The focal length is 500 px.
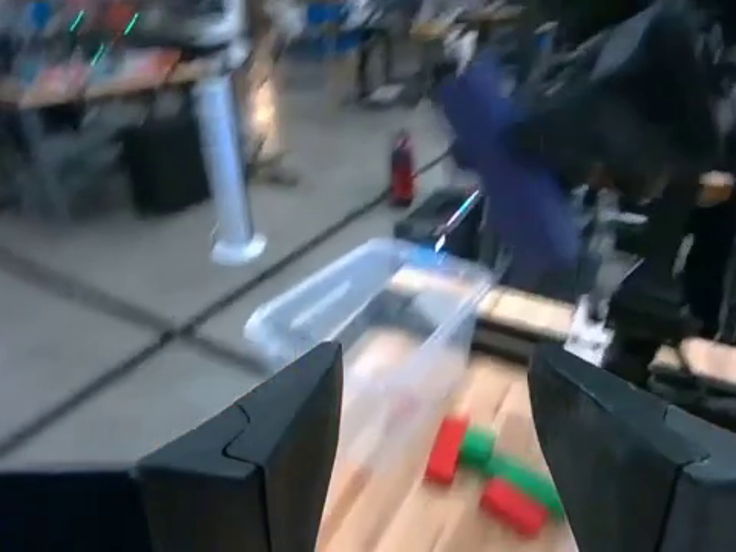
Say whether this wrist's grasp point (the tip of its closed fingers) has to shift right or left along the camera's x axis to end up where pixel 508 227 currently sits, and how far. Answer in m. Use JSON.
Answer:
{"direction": "right", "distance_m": 0.035}

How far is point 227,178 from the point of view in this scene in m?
2.648

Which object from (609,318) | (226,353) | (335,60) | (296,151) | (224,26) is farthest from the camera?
(335,60)

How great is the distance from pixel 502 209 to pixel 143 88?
11.795 ft

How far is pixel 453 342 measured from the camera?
56.2cm

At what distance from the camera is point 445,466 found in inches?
20.57

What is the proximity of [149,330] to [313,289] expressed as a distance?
75.36 inches

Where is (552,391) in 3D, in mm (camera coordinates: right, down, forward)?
(34, 22, 90)

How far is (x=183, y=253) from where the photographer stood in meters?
2.907

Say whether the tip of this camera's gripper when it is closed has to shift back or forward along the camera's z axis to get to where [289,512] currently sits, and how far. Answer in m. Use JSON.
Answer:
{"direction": "back", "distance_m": 0.040}

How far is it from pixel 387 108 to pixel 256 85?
148.9 centimetres

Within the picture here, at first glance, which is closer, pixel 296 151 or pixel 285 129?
pixel 296 151

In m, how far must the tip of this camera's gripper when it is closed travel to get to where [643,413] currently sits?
0.046

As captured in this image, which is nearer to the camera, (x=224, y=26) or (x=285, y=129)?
(x=224, y=26)

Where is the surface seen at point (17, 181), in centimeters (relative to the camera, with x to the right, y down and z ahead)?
(-230.1, -62.0, 337.6)

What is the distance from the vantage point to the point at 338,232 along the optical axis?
3.123m

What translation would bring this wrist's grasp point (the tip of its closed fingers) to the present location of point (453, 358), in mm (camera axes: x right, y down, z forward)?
(86, 78, 482)

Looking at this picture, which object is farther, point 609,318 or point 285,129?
point 285,129

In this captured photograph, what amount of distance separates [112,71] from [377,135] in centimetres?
254.1

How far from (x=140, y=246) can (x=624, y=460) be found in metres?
3.260

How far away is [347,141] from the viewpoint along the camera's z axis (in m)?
4.872

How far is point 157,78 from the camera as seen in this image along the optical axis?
321.2 centimetres

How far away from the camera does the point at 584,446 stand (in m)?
0.079

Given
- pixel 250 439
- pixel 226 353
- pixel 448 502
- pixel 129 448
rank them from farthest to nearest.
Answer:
pixel 226 353 > pixel 129 448 > pixel 448 502 > pixel 250 439

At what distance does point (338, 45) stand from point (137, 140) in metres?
3.329

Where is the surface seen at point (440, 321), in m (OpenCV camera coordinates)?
(0.101, 0.062, 0.680)

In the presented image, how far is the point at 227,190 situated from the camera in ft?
8.815
